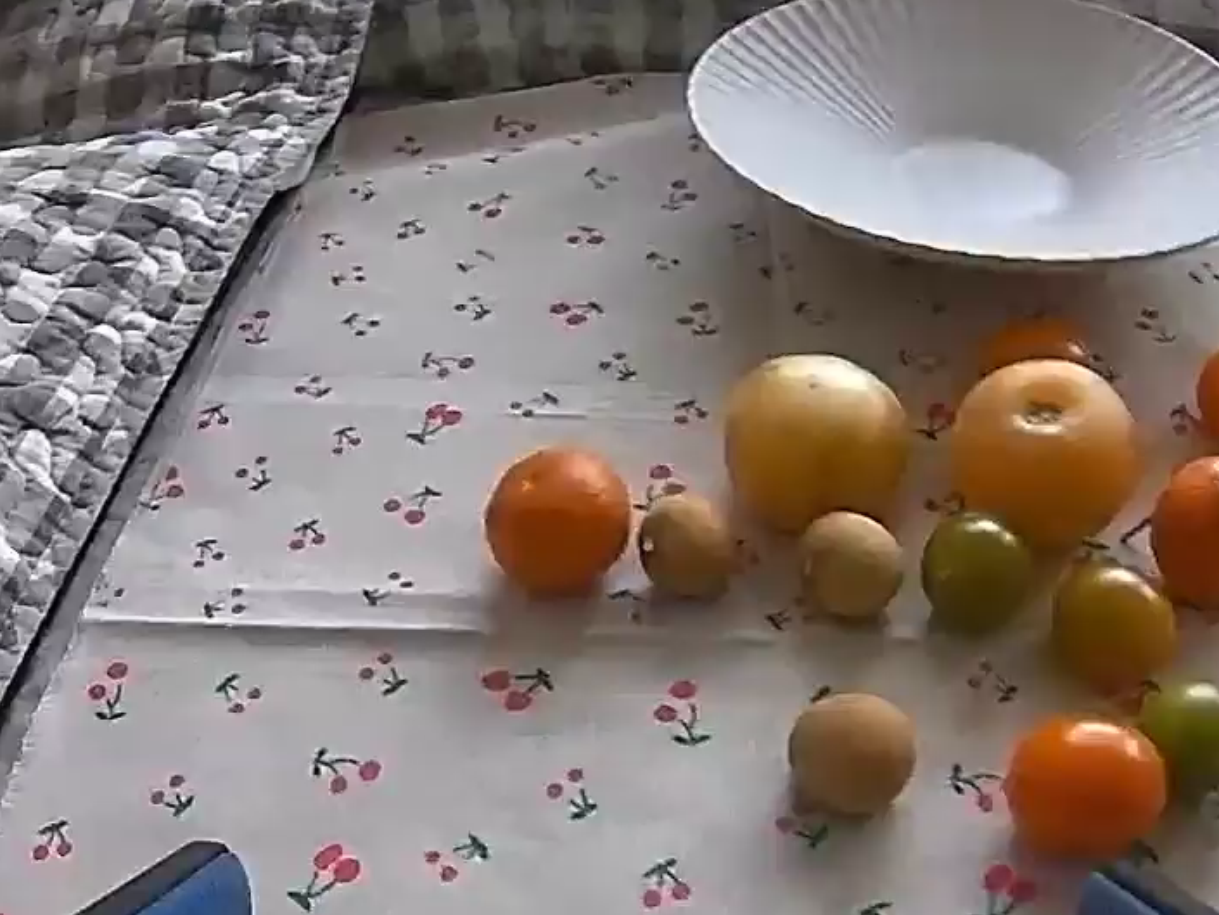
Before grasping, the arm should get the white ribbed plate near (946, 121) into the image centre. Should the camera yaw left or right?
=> Right
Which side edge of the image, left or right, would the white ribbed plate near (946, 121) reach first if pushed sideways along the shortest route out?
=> Right
